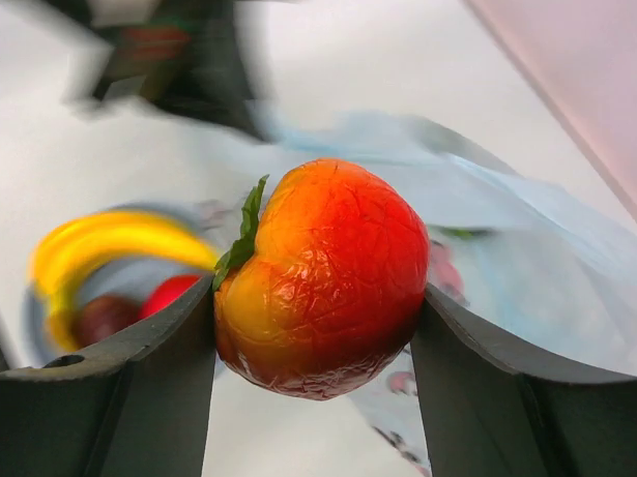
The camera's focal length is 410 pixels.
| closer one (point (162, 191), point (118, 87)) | Point (118, 87) |
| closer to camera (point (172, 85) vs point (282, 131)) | Point (172, 85) |
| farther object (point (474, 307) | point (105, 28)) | Point (474, 307) |
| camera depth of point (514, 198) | 50.2 centimeters |
